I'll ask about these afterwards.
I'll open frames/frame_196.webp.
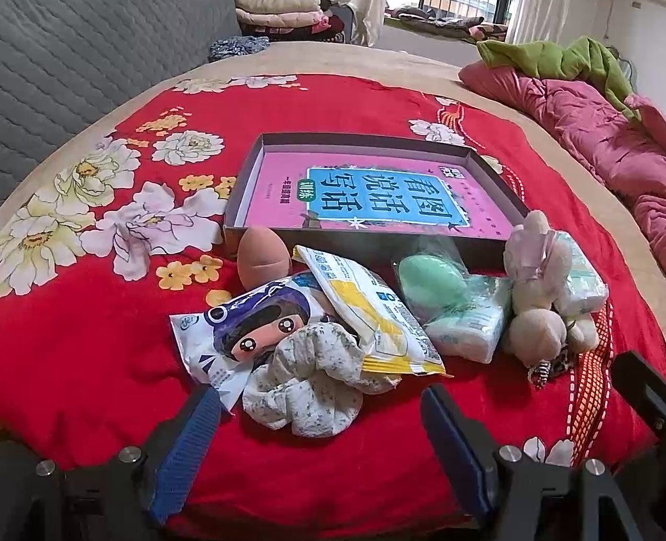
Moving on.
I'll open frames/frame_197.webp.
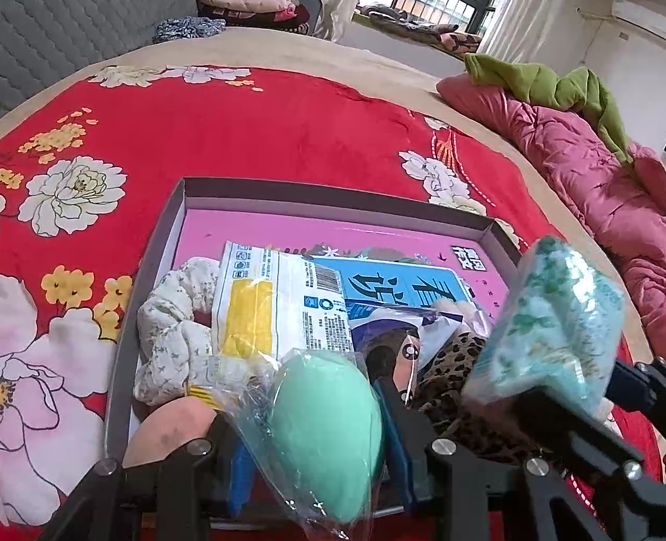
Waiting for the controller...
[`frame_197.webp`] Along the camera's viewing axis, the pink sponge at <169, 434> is 8.1 cm out.
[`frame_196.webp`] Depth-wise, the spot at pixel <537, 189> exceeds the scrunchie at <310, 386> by 27.0 cm.
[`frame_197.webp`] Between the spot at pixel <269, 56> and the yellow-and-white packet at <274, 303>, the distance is 85.1 cm.
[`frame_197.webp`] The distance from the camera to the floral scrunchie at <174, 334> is 11.6 cm.
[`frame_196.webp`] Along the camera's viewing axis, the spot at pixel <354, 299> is 19.4 cm out.
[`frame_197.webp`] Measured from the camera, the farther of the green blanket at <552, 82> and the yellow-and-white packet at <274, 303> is the green blanket.
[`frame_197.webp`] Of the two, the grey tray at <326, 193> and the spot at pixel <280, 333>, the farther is the grey tray at <326, 193>.
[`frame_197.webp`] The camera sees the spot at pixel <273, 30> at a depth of 124.9 cm.
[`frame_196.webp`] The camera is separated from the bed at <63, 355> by 16.8 cm.
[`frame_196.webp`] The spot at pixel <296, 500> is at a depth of 14.4 cm.
